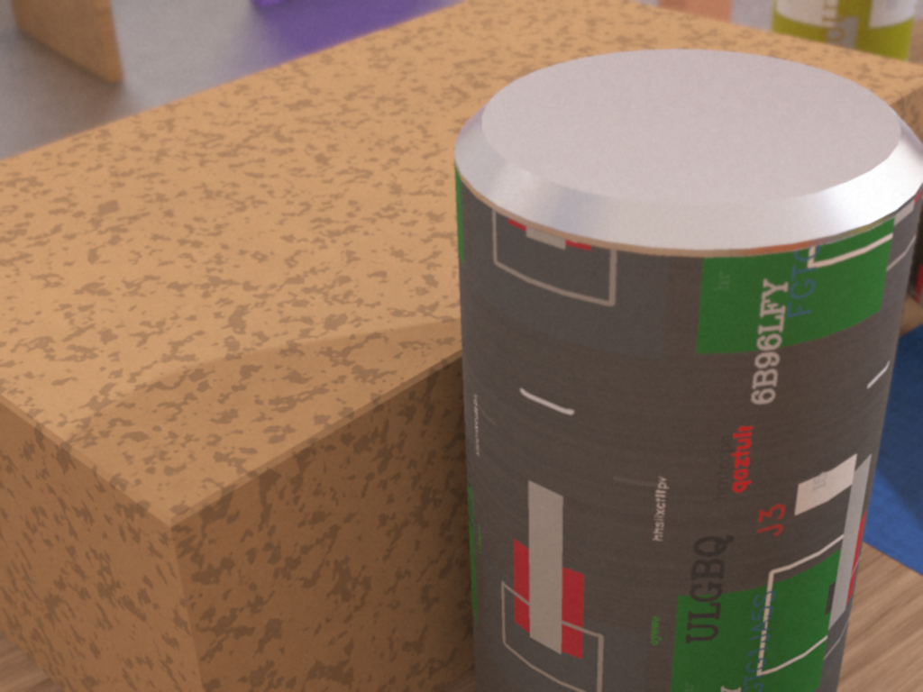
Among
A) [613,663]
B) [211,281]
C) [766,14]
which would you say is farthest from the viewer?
[766,14]

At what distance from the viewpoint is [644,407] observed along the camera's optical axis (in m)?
0.166

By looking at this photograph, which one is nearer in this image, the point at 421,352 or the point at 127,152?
the point at 421,352

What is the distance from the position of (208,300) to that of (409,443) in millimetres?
50

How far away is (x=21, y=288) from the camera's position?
24.1 cm

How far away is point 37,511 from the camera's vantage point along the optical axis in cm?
21.8

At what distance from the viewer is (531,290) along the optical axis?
0.546 feet

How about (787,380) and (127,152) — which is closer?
(787,380)

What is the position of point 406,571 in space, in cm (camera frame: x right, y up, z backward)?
(-1.0, -4.0, -22.6)

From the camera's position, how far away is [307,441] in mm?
196

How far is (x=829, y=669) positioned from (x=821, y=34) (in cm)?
32.2

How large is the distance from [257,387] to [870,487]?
0.099 metres

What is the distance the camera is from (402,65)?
1.117 ft

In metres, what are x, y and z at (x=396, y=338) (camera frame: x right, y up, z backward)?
(-0.011, 0.001, -0.220)

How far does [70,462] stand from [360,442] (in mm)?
45

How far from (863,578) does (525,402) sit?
0.131 m

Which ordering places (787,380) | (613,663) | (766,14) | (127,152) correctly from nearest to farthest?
(787,380) < (613,663) < (127,152) < (766,14)

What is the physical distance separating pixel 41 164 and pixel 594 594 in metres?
0.175

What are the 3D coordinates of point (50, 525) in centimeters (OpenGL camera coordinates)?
(-7.0, -3.1, -21.6)

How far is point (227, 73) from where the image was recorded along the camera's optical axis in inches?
100.16

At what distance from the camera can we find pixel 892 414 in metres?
0.324

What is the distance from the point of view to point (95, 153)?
0.296 meters

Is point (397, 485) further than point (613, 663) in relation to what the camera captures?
Yes
